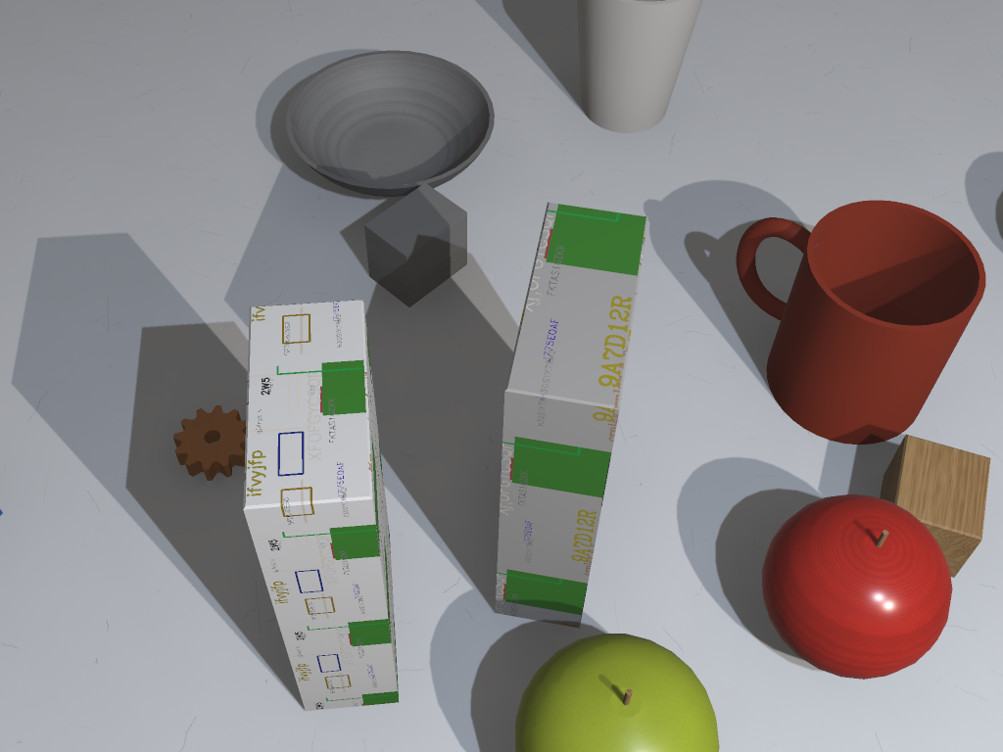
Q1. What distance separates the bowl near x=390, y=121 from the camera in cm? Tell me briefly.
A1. I'd say 72.6 centimeters.

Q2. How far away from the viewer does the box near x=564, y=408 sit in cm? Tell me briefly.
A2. 39.3 centimeters.

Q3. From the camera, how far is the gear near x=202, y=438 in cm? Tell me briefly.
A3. Maybe 57.2 centimeters.

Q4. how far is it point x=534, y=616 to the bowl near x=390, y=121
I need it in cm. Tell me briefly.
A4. Approximately 34.7 centimeters.

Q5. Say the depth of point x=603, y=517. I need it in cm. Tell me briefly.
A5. Around 56.2 centimeters.

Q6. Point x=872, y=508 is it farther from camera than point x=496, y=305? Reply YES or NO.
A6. NO

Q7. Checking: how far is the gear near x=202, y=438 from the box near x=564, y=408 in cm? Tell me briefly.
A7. Looks like 24.8 centimeters.

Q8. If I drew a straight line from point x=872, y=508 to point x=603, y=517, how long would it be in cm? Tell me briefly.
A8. 13.1 centimeters

